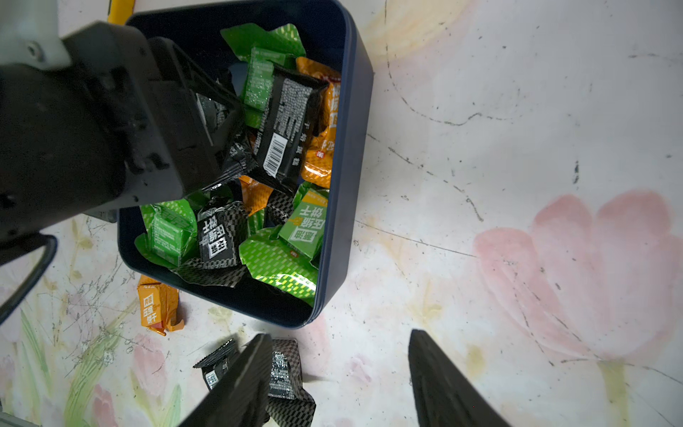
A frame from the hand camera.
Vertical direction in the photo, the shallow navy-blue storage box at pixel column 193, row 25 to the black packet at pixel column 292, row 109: down.
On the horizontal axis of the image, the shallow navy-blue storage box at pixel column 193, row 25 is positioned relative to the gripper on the left.
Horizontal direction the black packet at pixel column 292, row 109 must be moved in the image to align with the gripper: right.
